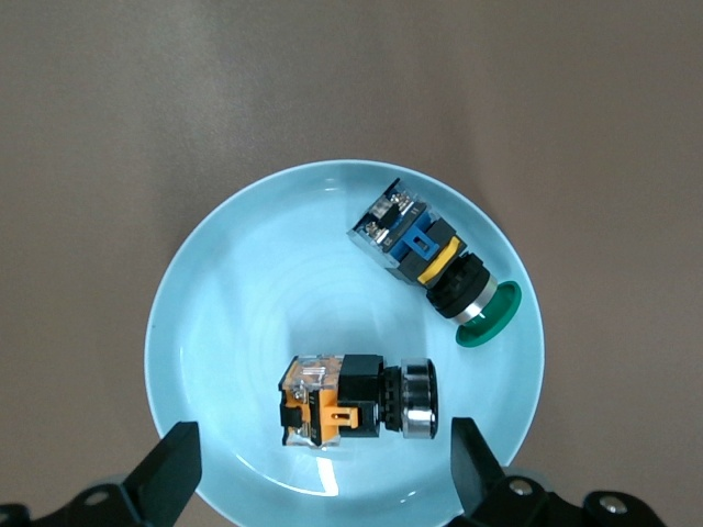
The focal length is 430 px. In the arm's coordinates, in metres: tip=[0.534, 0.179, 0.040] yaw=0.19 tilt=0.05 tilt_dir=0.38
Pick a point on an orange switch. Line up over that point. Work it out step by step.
Orange switch: at (331, 401)
Going straight down, the gripper lands at: (328, 414)
Error right in the image: about 0.001 m
Error up in the image: about 0.005 m
Image right, in the arm's axes = (cos(yaw), sin(yaw)) = (cos(0.19), sin(0.19)) = (0.982, 0.189)
Image up, in the arm's axes = (-sin(yaw), cos(yaw)) = (-0.189, 0.982)
Move = error right * image right + error up * image up = 0.001 * (0.982, 0.189) + 0.005 * (-0.189, 0.982) = (0.000, 0.005) m
Target = tip + move = (0.534, 0.179) + (0.000, 0.005) = (0.534, 0.184) m
Length of the move = sqrt(0.000^2 + 0.005^2) = 0.005 m
Lined up before the move (within 0.02 m)? 0.005 < 0.02, so yes
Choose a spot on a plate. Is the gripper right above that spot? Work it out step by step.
Plate: at (220, 309)
Going straight down, the gripper lands at: (328, 414)
Error right in the image: about -0.052 m
Error up in the image: about 0.041 m
Image right, in the arm's axes = (cos(yaw), sin(yaw)) = (cos(0.19), sin(0.19)) = (0.982, 0.189)
Image up, in the arm's axes = (-sin(yaw), cos(yaw)) = (-0.189, 0.982)
Move = error right * image right + error up * image up = -0.052 * (0.982, 0.189) + 0.041 * (-0.189, 0.982) = (-0.059, 0.030) m
Target = tip + move = (0.534, 0.179) + (-0.059, 0.030) = (0.475, 0.209) m
Length of the move = sqrt((-0.059)^2 + 0.030^2) = 0.066 m
Lined up (within 0.02 m)? 0.066 >= 0.02, so no
